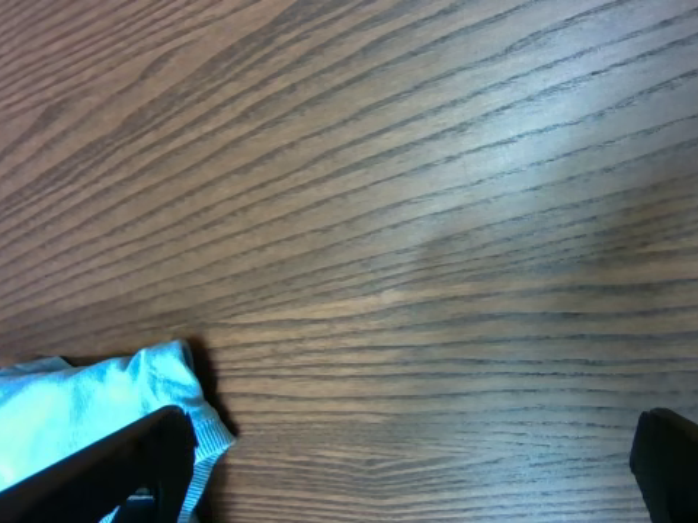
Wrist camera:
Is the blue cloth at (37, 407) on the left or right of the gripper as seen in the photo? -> Left
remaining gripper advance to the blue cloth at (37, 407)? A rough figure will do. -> 9 cm
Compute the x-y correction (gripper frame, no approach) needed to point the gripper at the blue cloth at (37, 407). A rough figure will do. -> 17 cm left, 8 cm down
